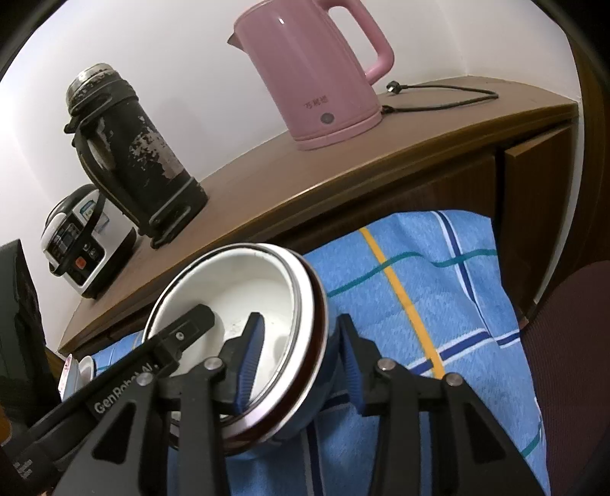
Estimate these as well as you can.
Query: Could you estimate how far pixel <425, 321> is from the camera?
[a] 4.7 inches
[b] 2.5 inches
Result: a
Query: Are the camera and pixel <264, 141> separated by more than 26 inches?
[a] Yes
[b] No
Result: b
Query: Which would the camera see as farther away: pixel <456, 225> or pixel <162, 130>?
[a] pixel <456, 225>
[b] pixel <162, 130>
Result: b
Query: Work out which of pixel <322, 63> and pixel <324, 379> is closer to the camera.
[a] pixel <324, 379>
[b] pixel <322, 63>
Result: a
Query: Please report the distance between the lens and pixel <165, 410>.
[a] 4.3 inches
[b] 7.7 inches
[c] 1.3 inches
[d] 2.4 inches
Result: d
